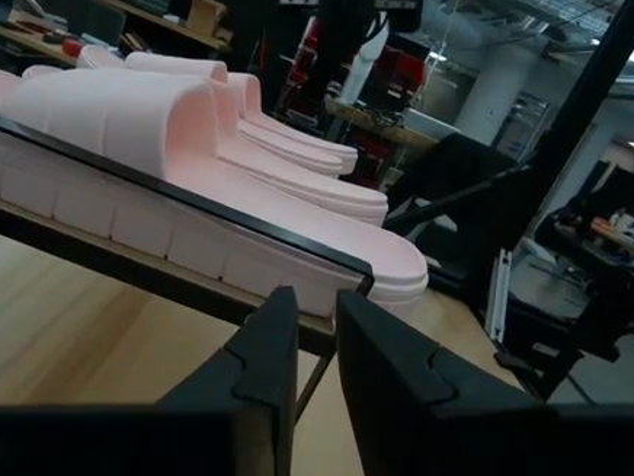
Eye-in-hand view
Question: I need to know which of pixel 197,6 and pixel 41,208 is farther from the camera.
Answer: pixel 197,6

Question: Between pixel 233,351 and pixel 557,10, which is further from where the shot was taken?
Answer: pixel 557,10

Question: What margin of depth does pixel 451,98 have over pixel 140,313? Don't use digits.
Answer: fourteen feet

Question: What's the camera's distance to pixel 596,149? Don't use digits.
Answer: sixteen feet

